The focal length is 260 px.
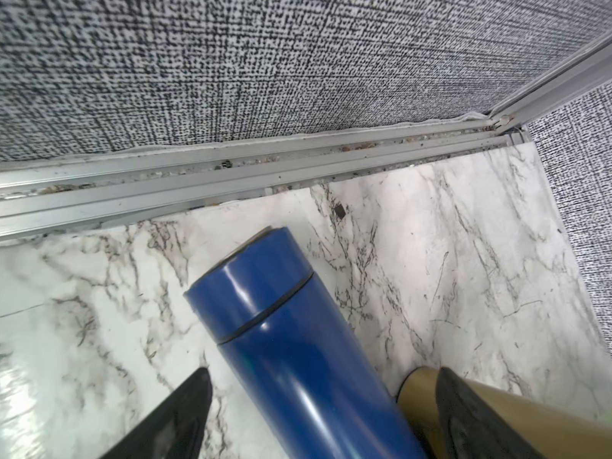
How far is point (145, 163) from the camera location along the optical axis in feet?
0.687

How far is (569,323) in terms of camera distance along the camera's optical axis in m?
0.307

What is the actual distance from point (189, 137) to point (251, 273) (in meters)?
0.157

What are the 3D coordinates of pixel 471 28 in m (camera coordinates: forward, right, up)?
(0.202, 0.134, 0.152)

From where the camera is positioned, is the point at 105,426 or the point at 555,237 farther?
the point at 555,237

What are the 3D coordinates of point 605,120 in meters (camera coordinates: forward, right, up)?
(0.320, 0.397, 0.136)

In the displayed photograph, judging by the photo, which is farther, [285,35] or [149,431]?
[285,35]

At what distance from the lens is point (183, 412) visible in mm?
76

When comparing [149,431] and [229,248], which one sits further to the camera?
[229,248]

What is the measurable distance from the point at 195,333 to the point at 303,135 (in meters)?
0.204

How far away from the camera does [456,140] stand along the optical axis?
0.351 meters

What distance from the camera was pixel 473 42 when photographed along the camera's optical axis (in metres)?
0.222

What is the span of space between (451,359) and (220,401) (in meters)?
0.199

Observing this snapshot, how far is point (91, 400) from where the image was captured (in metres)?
0.132

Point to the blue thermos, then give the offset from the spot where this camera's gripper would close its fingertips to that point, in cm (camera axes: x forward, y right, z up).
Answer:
(301, 357), offset (2.6, -0.7, -0.5)

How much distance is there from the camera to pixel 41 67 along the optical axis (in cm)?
13.2

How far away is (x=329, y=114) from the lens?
0.263 m
